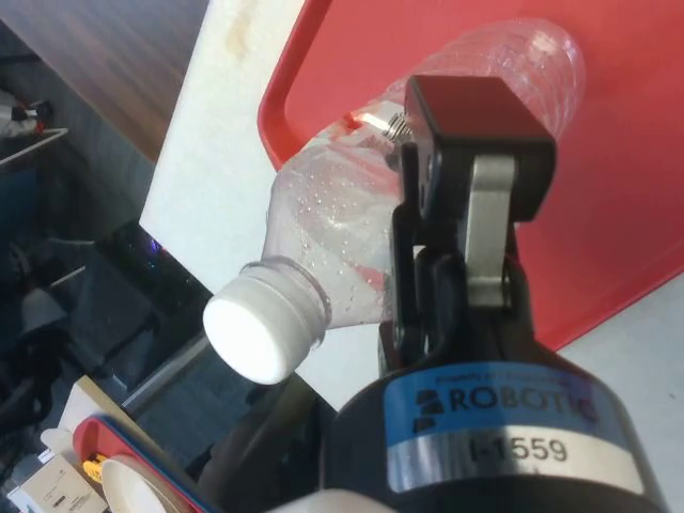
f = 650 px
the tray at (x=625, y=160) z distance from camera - 14 inches
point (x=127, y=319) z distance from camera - 59 inches
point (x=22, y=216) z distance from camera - 85 inches
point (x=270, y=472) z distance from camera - 68 inches
